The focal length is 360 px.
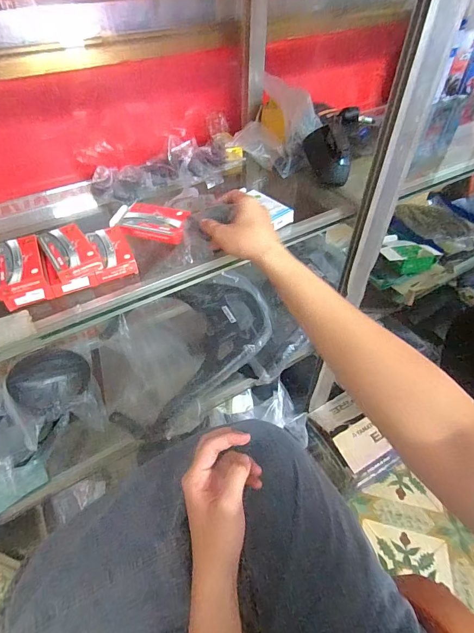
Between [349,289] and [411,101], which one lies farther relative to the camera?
[349,289]

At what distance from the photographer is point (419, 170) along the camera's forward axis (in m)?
1.170

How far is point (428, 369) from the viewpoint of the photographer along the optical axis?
0.359 metres

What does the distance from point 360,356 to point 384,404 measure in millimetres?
50

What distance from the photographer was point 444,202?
1247 mm

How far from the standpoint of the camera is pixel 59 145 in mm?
758

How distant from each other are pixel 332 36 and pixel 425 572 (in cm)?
129.6

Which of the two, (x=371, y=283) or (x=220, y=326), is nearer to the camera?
(x=220, y=326)

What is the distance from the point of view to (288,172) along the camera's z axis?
26.02 inches

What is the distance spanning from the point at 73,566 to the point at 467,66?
135.3cm

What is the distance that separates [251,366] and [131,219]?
41.4 centimetres

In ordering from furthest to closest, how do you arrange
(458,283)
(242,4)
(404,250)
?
1. (458,283)
2. (404,250)
3. (242,4)

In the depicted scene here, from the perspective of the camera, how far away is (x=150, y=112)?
31.25 inches

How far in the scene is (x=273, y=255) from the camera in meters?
0.413

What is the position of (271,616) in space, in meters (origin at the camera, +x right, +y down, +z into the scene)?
(0.038, 0.335, 0.422)

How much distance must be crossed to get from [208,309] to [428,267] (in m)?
0.634

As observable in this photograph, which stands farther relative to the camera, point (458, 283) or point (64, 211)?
point (458, 283)

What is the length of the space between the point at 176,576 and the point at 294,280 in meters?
0.346

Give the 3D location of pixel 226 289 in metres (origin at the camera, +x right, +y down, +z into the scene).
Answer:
(-0.027, -0.066, 0.854)

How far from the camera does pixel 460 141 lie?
3.767 ft

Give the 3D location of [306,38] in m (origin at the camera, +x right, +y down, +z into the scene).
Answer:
(0.150, -0.600, 0.740)

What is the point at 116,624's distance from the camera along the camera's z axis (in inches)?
15.93

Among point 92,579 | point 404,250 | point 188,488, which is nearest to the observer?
point 188,488
